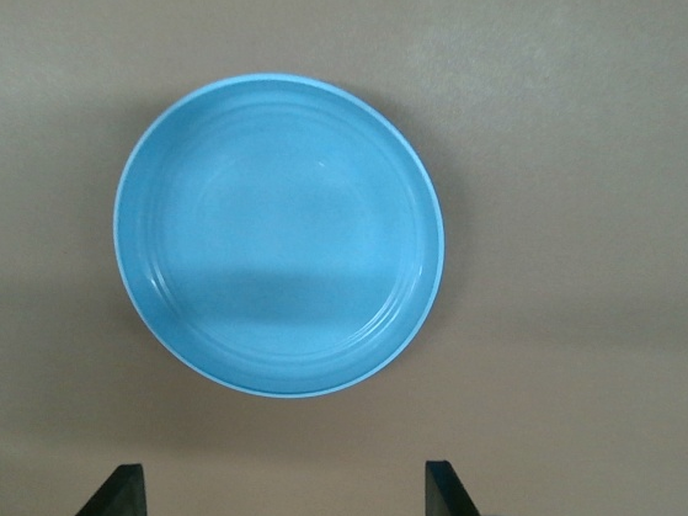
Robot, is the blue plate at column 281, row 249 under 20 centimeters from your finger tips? yes
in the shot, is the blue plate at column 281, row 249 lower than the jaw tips no
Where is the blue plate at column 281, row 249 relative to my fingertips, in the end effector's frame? left 1.1 centimeters, up 7.2 centimeters, forward 14.7 centimeters
